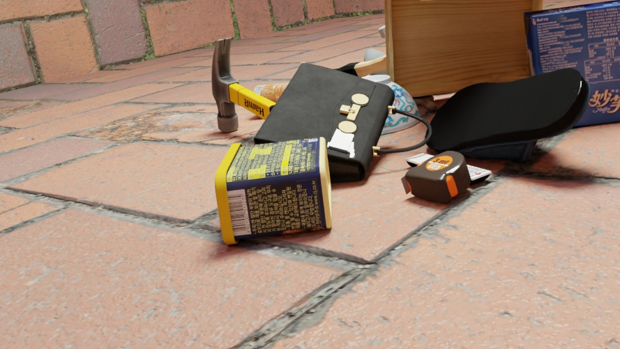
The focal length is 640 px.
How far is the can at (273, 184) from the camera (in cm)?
67.0
